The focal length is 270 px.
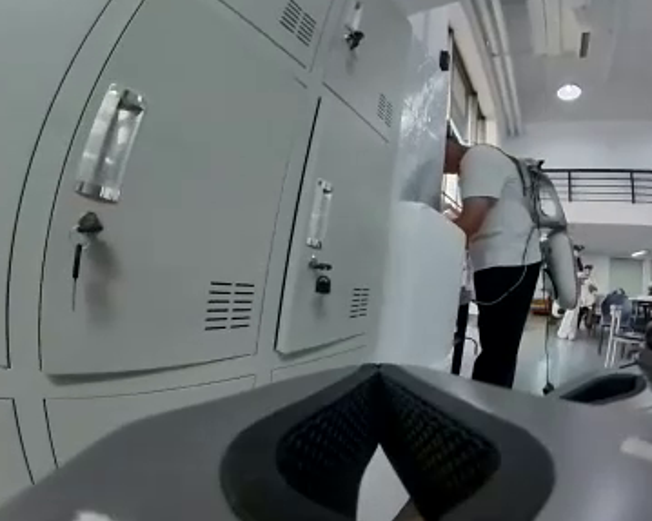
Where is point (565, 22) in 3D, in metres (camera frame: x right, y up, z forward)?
(4.040, 4.209, 2.599)

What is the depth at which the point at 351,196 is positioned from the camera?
0.515 m

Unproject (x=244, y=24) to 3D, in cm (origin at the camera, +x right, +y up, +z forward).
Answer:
(-12.5, 31.3, 29.6)

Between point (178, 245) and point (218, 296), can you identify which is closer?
point (178, 245)

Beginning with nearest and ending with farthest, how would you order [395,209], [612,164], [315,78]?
[315,78]
[395,209]
[612,164]

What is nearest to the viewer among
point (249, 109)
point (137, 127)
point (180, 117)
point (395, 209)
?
point (137, 127)

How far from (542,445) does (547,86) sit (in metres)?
7.668

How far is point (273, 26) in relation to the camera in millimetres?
329

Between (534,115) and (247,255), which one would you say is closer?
(247,255)

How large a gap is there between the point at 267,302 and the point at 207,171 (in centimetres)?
19.3

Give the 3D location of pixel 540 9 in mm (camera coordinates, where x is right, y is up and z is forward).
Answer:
(3465, 4298, 2628)

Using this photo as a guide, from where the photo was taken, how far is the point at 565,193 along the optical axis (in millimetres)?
5081

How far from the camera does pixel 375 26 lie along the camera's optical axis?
20.00 inches

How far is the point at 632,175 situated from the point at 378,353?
26.169 feet

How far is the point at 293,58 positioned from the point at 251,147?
6.73 inches

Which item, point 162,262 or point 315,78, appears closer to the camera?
point 162,262

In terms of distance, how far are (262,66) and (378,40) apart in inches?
15.08

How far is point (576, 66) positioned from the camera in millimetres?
3368

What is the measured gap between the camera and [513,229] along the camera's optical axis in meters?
1.002

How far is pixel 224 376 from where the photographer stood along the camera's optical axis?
353mm

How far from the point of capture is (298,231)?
0.420 metres

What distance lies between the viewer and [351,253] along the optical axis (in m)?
0.529

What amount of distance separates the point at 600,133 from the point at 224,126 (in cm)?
838.2
